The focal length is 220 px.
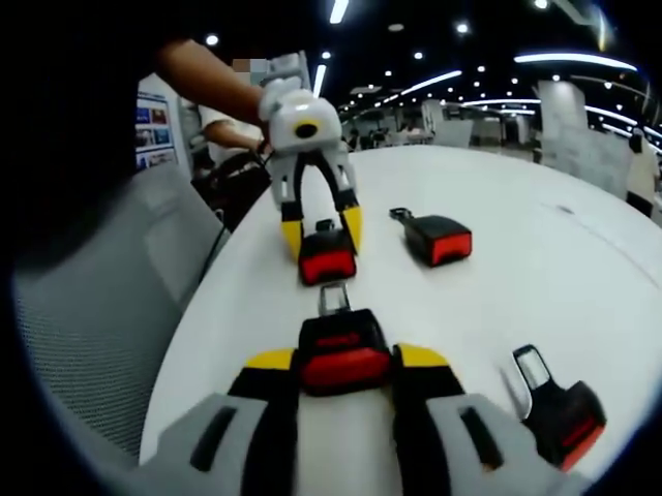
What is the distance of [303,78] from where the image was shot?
1.663 meters

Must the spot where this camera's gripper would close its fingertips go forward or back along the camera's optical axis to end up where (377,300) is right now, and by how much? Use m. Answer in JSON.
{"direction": "forward", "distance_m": 0.043}

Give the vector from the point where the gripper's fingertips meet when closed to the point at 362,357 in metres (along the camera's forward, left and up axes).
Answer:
(-0.026, -0.008, 0.010)

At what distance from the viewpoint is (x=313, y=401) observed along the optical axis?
0.338 ft

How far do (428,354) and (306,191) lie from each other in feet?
1.766

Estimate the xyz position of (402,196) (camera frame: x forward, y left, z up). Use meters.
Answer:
(0.384, -0.120, 0.104)

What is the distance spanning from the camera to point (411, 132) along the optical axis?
15.378 ft

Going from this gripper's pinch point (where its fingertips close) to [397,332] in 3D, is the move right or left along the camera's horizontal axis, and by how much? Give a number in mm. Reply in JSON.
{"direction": "right", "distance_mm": 36}

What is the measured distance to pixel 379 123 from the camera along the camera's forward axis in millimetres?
5288

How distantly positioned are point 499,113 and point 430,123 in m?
2.006

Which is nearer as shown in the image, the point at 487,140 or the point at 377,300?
the point at 377,300

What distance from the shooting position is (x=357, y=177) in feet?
2.034

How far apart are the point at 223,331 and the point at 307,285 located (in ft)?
0.294

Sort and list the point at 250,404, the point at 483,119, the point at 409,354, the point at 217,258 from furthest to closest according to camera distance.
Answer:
the point at 483,119 → the point at 217,258 → the point at 409,354 → the point at 250,404

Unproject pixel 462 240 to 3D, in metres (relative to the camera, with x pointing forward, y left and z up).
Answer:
(0.174, -0.113, 0.011)

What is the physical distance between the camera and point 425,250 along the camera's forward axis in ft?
0.610

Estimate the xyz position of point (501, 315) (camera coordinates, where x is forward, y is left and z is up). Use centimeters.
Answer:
(12.2, -11.9, -4.6)

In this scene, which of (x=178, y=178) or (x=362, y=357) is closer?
(x=362, y=357)

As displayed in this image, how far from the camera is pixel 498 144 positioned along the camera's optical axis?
387.6 centimetres

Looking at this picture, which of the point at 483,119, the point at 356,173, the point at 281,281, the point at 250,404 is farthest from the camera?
the point at 483,119

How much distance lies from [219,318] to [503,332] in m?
0.235

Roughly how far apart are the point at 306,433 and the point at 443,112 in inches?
253.99

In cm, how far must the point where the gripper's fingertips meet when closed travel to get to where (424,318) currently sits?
6.1

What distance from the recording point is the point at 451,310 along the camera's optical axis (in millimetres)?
141

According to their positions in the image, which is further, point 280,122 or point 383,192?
point 383,192

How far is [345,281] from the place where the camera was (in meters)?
0.197

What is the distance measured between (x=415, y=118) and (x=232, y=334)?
6.422 meters
